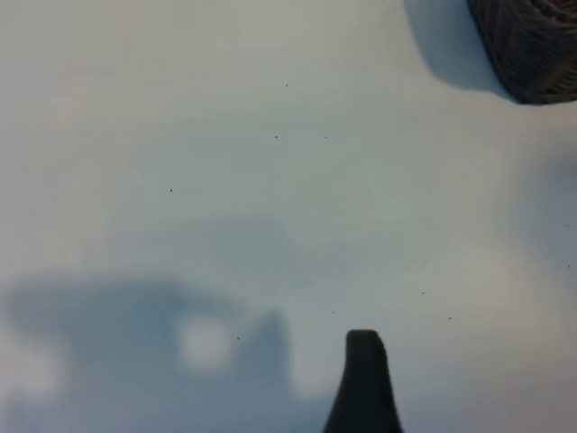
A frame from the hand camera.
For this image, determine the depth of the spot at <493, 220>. 0.31 m
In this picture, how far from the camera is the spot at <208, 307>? 0.28 m
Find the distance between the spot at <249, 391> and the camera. 0.26 m
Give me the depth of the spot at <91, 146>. 0.32 m
